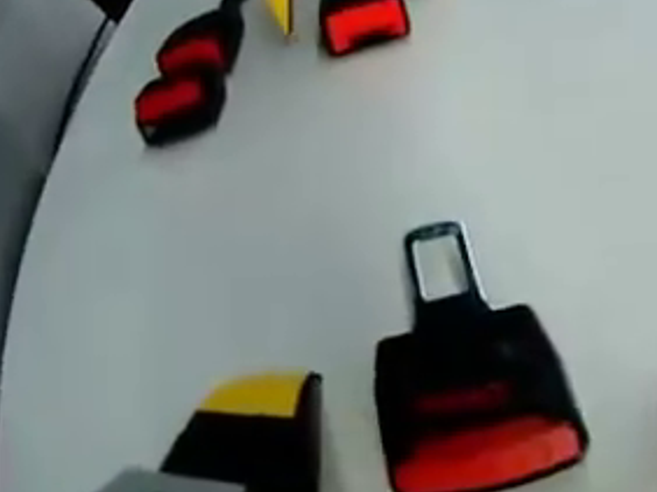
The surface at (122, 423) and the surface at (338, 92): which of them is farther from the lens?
surface at (338, 92)
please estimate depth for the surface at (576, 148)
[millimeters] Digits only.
178
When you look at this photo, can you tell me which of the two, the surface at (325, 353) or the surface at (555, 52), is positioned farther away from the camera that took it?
surface at (555, 52)
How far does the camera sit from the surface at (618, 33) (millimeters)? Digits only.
210
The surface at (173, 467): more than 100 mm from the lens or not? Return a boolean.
false
